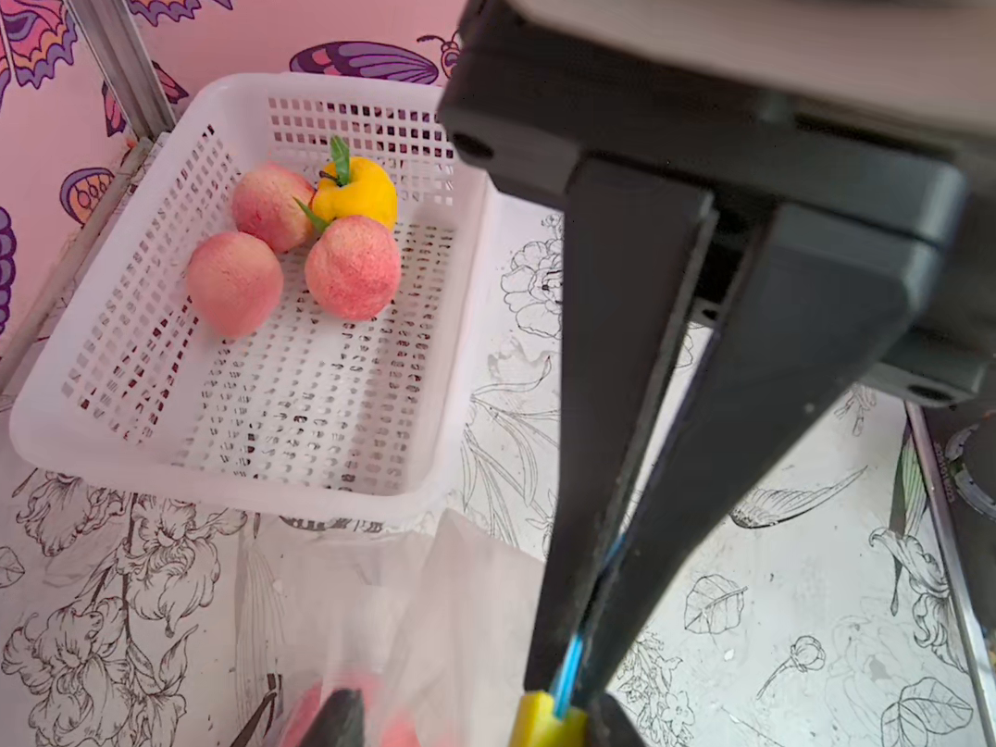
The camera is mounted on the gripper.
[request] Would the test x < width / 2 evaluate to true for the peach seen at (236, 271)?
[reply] Yes
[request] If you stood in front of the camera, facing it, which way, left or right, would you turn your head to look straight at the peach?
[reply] Right
